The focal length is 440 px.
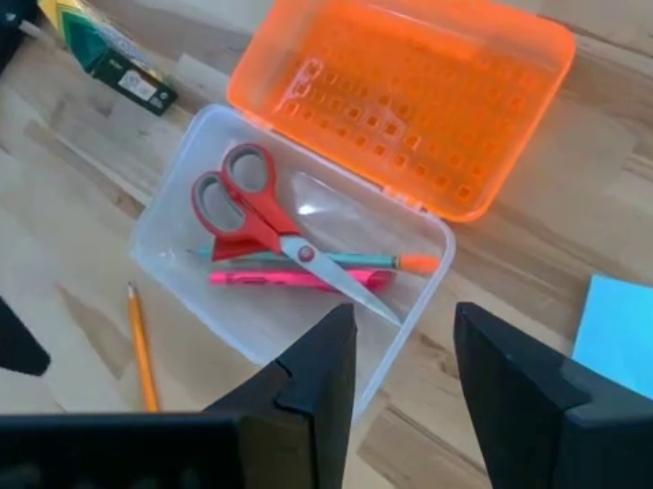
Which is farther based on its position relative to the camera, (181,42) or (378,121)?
(181,42)

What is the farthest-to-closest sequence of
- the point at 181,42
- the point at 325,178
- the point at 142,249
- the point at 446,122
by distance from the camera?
the point at 181,42
the point at 142,249
the point at 325,178
the point at 446,122

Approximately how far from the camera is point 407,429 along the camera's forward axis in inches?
10.56

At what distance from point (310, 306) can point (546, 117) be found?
20.1cm

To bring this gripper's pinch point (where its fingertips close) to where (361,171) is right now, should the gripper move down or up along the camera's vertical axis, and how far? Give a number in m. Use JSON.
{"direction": "up", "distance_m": 0.071}

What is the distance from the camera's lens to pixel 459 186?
0.933 ft

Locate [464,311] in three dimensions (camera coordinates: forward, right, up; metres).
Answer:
(0.098, 0.032, -0.015)

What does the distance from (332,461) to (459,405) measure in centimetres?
21.0

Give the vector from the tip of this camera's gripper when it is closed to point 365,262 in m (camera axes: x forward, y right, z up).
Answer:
(0.188, 0.005, 0.007)

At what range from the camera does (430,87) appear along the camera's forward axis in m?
0.308

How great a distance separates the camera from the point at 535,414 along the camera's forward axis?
2.48 inches

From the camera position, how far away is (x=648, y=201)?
23.9cm

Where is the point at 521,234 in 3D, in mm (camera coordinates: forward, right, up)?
(265, 122, 6)

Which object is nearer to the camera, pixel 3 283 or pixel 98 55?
pixel 98 55

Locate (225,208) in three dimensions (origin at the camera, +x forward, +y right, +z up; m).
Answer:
(0.353, -0.078, 0.028)

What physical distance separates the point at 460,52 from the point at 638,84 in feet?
0.381

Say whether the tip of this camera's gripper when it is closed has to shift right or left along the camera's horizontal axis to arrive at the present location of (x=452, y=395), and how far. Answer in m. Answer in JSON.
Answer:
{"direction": "right", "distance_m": 0.055}

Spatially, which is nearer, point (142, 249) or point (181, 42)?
point (142, 249)

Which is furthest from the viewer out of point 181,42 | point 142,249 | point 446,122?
point 181,42

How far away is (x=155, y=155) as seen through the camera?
400mm

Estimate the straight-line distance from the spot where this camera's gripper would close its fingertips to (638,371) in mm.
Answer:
193

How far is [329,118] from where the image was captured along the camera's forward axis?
335mm

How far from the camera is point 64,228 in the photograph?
16.78 inches

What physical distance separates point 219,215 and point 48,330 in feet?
0.640

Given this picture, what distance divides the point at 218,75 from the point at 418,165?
20.3 cm

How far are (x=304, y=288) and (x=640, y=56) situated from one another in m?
0.265

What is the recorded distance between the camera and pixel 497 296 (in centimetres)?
26.3
